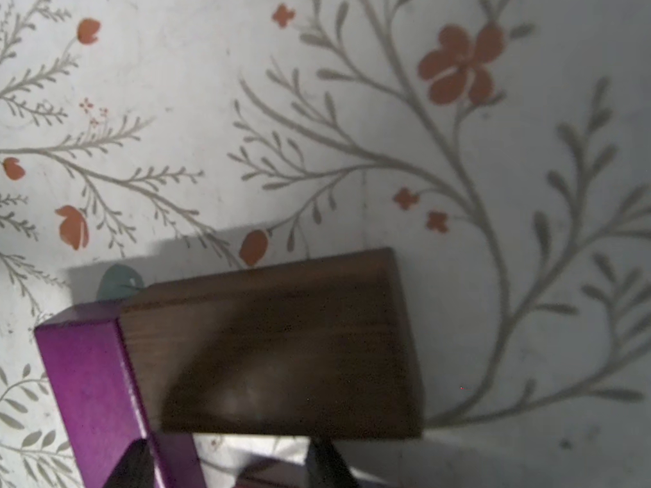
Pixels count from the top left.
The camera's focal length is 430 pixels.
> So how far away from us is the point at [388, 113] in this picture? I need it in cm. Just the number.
8.2
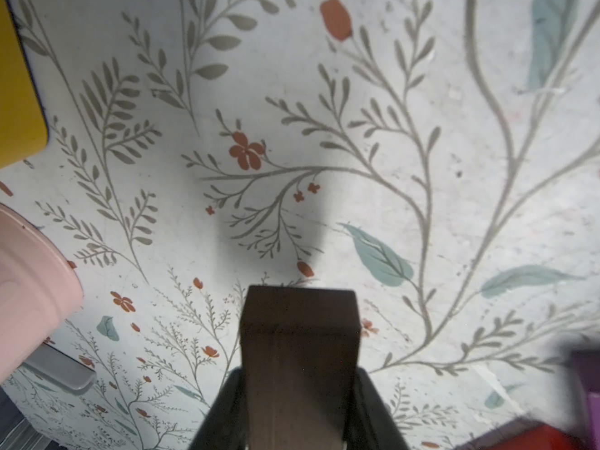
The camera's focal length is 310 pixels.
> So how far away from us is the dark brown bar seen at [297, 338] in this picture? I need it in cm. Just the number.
7.6
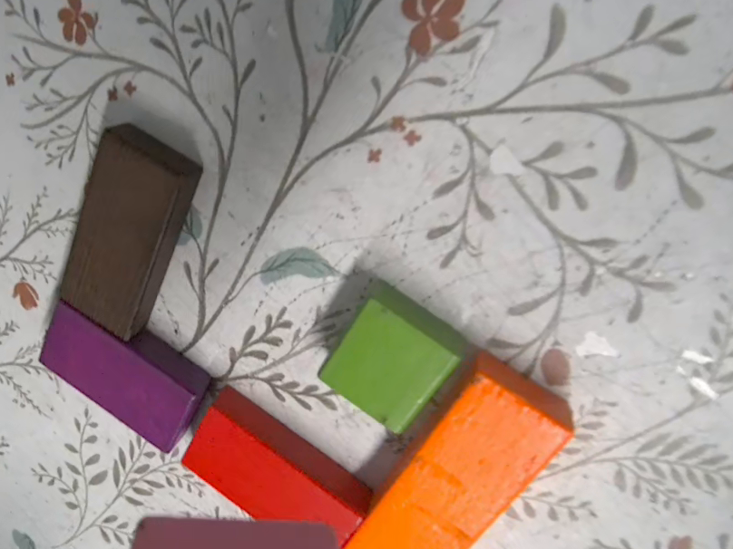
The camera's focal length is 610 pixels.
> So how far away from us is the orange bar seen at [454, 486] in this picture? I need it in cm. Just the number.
18.5
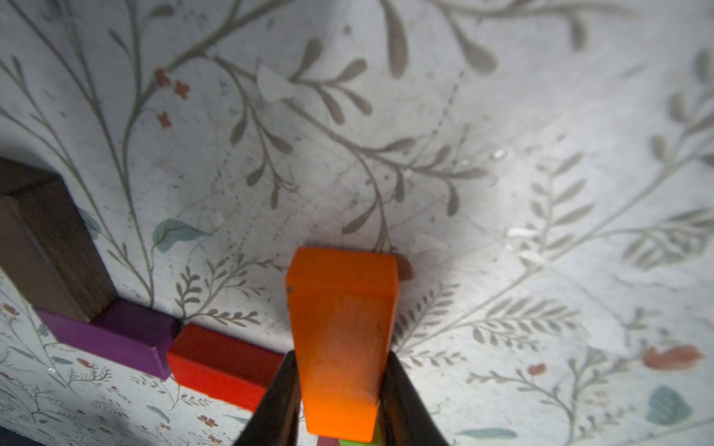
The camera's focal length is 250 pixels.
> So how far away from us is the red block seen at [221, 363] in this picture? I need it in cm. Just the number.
10.7
